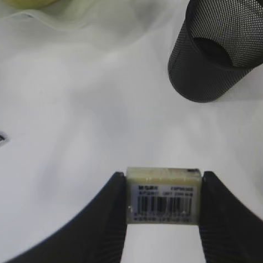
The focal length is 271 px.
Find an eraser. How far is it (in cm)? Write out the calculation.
Position in the image: (163, 196)
Opposite edges: (163, 223), (164, 168)
Size in the image = √((164 - 163)² + (223 - 168)²) = 55 px
Actual size ≈ 2.3 cm
Distance = focal length · actual size / size in the image = 271 · 2.3 / 55 = 11.3 cm
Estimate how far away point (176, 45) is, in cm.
27.1
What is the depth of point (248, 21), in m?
0.270
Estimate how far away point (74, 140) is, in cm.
29.3
